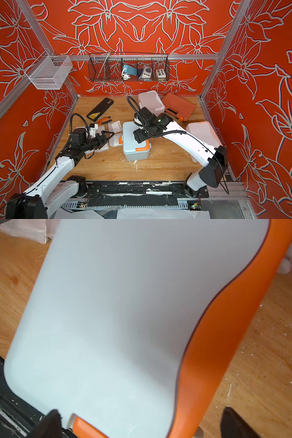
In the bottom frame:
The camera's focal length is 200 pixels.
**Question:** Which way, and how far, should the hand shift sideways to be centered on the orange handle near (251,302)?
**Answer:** 0.066 m right.

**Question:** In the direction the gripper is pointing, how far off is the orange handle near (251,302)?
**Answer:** About 0.051 m.

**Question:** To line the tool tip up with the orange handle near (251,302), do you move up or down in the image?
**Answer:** Up.

